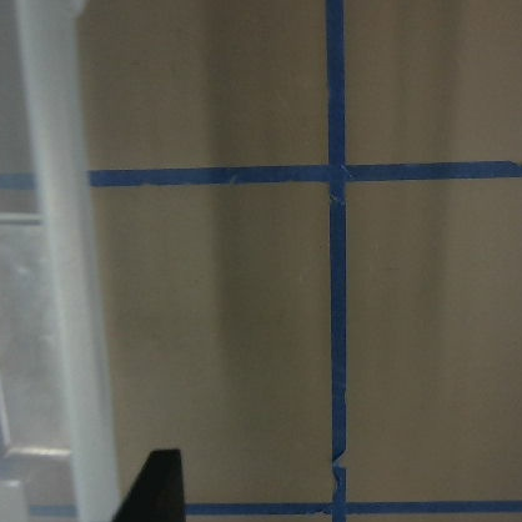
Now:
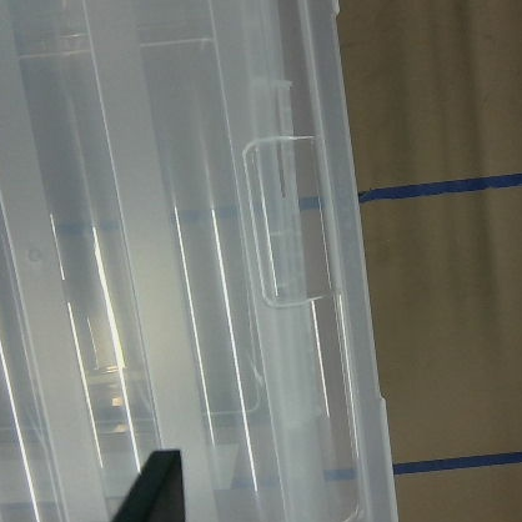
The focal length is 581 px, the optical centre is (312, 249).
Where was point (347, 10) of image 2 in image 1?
out of view
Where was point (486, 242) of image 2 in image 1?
[145, 254]
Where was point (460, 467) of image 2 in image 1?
hidden
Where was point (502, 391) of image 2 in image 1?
[172, 434]
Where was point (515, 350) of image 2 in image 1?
[186, 388]
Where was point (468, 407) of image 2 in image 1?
[131, 449]
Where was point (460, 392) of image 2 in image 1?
[120, 431]
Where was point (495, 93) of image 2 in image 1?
[149, 53]
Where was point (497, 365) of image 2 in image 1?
[165, 403]
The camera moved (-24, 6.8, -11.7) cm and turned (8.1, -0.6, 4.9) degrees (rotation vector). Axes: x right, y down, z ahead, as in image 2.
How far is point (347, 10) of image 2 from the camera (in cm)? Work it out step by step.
Same point in image 1: out of view, so can't triangulate
Depth ≈ 45.0 cm
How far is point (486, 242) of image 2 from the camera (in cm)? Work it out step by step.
Same point in image 1: (145, 254)
Lens distortion: small
Without the rotation = (145, 254) rotated by (-8.1, 0.6, -4.9) degrees = (154, 351)
Shift in x = 154 − 486 = -332 px
Pixels from centre = 154 − 312 = -158 px
Depth = (focal length × move right − pixels from centre × move ahead) / shift = (581 × (-24) − (-158) × (-11.7)) / (-332) = (-13944 − 1848.6) / (-332) = -15792.6 / (-332) = 47.6 cm
